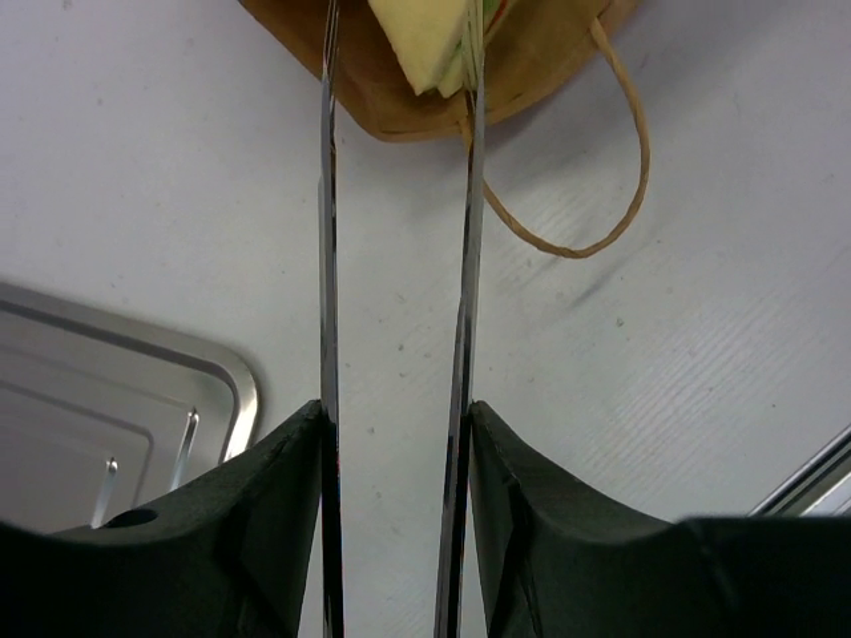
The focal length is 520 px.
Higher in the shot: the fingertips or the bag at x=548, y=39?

the bag at x=548, y=39

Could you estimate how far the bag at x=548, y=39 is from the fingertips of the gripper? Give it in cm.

20.1 cm

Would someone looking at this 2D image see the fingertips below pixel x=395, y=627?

no

